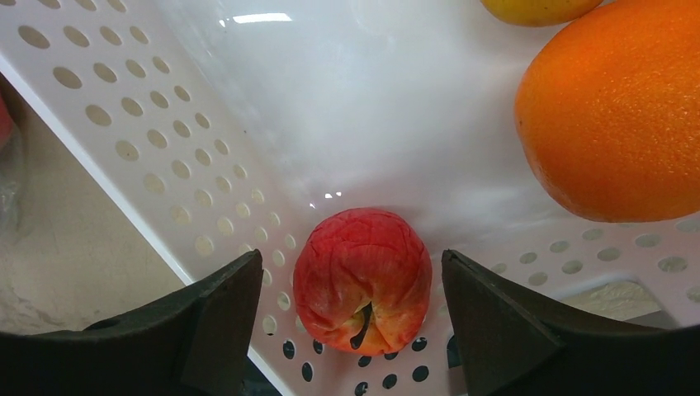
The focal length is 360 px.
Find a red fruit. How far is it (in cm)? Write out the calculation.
Pixel: (363, 270)
Opposite edges: (296, 267), (429, 293)
Size in the image = √((429 − 296)² + (293 − 267)²) = 136 px
Physical size ≈ 5.8 cm
Depth = focal length × physical size ÷ size in the image = 360 × 5.8 ÷ 136 = 15.4 cm
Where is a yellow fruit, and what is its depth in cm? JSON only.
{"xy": [555, 16], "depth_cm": 11.7}
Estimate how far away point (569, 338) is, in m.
0.062
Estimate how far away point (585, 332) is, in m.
0.064
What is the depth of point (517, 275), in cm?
16.7
